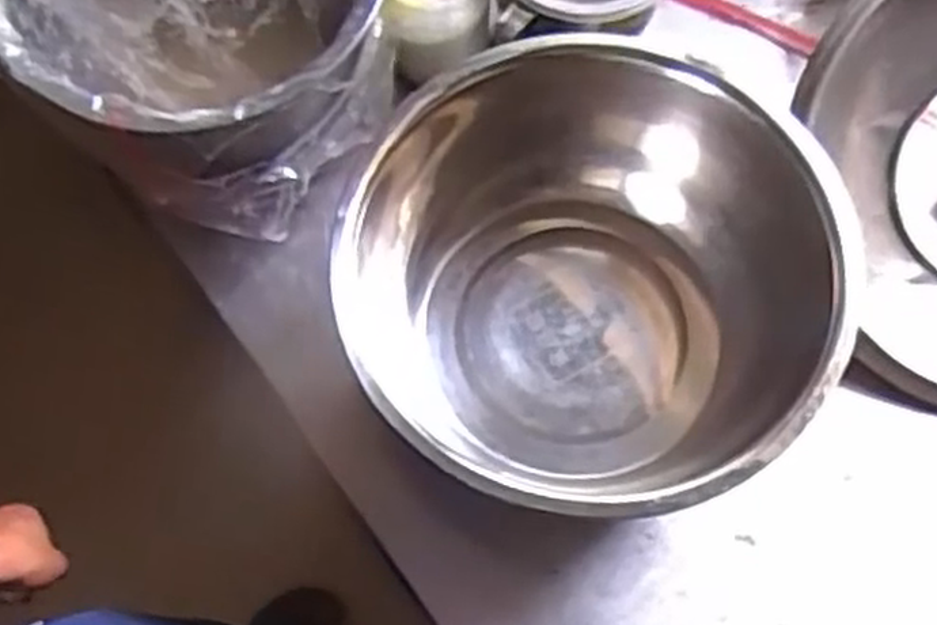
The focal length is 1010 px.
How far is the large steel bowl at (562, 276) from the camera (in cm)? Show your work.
Edges: (328, 276), (864, 276)
Real size ≈ 37.5 cm
Size in the image = 864 − 328 = 536 px
Distance from the camera = focal length × real size ÷ size in the image = 1010 × 37.5 ÷ 536 = 70.7 cm
